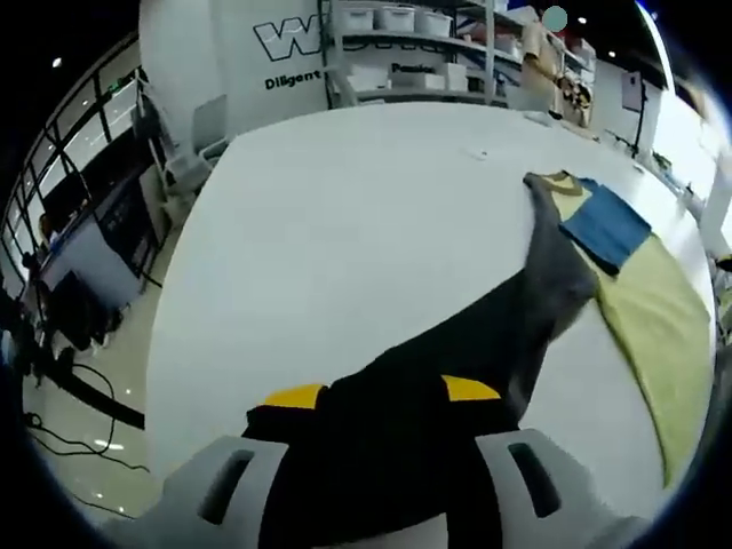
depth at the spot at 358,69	1481 mm
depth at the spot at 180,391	118 mm
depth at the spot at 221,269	197 mm
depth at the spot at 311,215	239 mm
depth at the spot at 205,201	302 mm
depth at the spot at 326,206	249 mm
